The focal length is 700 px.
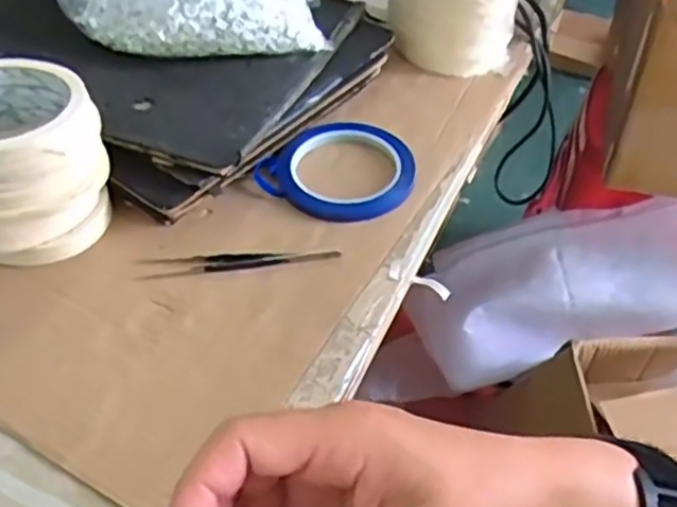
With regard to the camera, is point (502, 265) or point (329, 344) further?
point (502, 265)

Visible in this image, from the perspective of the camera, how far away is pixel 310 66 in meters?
0.54

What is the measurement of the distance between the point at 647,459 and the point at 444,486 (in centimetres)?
10.8

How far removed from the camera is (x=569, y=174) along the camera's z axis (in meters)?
0.99

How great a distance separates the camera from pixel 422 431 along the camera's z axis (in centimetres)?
25.2

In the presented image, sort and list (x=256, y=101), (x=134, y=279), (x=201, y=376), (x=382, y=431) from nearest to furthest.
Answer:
(x=382, y=431), (x=201, y=376), (x=134, y=279), (x=256, y=101)

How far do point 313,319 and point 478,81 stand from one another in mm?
288

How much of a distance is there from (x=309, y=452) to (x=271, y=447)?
0.01m

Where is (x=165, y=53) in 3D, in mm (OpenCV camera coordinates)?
(-130, -150, 529)

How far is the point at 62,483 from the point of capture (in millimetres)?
370

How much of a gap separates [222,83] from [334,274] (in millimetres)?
178

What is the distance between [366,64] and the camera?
57.4 centimetres

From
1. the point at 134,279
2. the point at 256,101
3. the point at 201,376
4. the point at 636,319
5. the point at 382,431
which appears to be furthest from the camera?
the point at 636,319

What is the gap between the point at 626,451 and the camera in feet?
0.95

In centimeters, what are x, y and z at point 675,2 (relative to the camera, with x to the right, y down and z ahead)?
(32.2, -24.0, 67.2)

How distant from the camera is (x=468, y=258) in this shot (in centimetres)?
104.6

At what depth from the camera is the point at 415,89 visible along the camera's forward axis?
0.60 m

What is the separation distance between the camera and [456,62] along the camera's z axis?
60.3 centimetres

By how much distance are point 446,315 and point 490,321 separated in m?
0.06

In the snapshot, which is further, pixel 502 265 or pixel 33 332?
pixel 502 265

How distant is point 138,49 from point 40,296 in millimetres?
200

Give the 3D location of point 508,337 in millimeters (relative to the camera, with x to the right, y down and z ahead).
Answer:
(243, 120, 1005)
